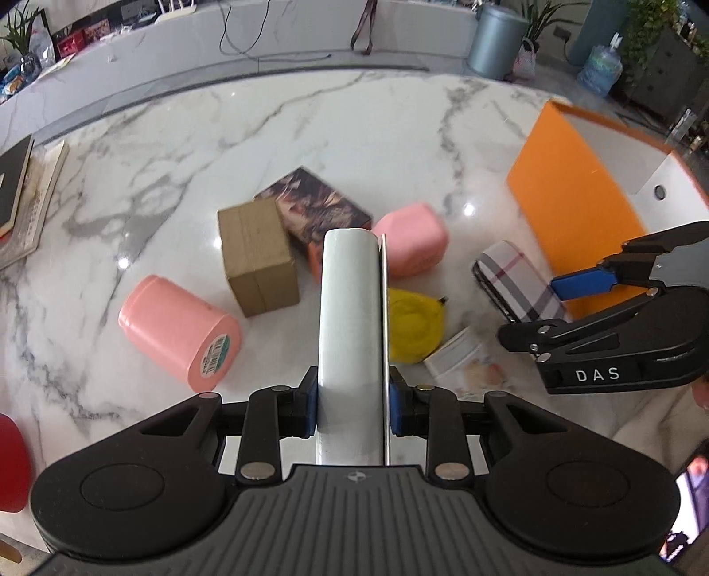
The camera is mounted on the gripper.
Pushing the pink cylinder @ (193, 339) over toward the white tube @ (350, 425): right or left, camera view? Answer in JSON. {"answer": "right"}
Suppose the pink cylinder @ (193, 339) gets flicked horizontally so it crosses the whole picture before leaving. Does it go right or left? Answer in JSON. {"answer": "right"}
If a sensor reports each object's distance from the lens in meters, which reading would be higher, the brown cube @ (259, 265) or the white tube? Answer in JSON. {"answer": "the brown cube"}
